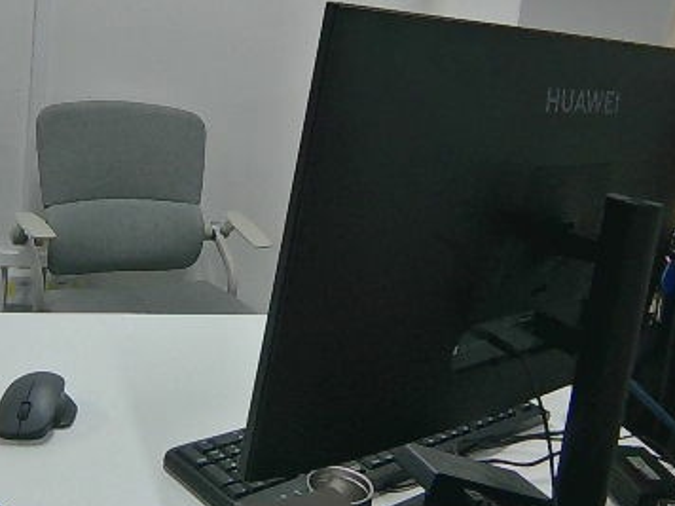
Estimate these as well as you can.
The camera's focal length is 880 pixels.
pixel (437,76) camera depth = 560mm
depth at pixel (273,423) = 580mm
camera-to-pixel (423,247) distance = 609mm
more remote of pixel (526,340) and pixel (507,42) = Pixel (526,340)
line length pixel (437,76) to pixel (507,42) = 71mm
spatial distance pixel (486,179) to pixel (437,93) = 89mm
range to pixel (437,93) = 565mm
depth of pixel (486,179) = 626mm
